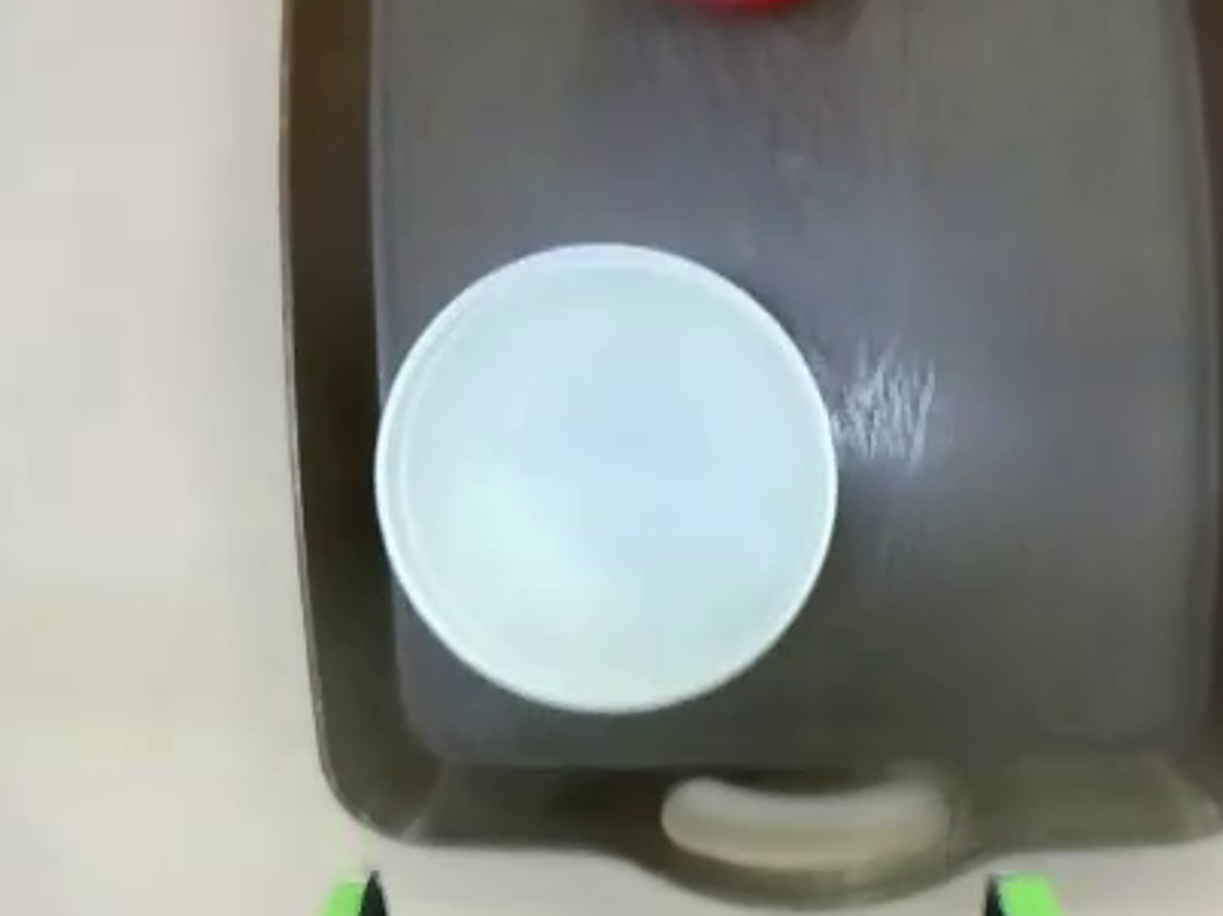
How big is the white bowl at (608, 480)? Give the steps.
True size ≈ 11.5 cm
Opposite edges: (606, 247), (606, 711)
Apparent size = 711 − 247 = 464 px
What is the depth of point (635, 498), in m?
0.31
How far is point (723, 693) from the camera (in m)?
0.33
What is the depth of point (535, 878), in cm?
34.6
